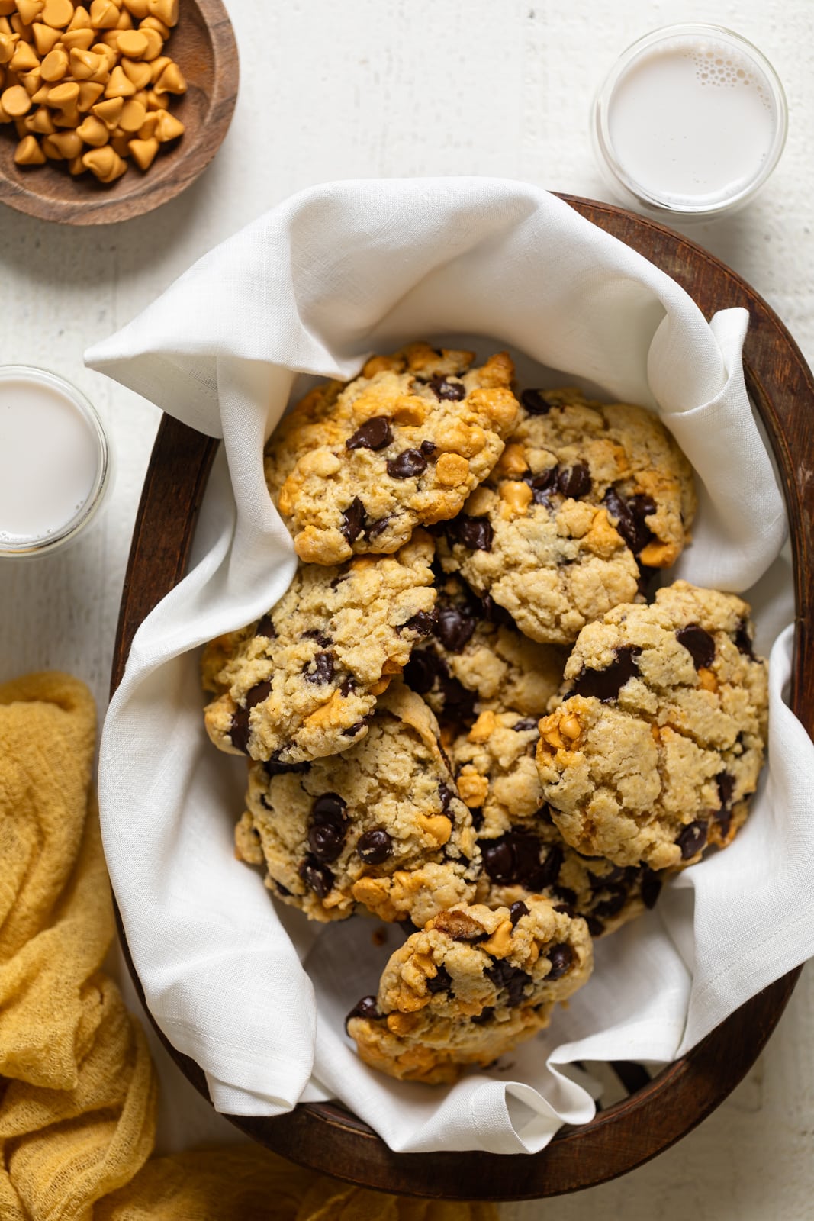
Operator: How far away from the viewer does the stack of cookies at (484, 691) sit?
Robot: 524 mm.
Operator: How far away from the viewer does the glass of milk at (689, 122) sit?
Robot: 598 mm.
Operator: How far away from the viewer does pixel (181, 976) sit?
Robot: 516 mm.
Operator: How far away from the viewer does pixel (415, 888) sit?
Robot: 508 mm.
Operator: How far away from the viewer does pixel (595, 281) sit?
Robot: 514 mm.
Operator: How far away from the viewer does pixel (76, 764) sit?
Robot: 580 mm.
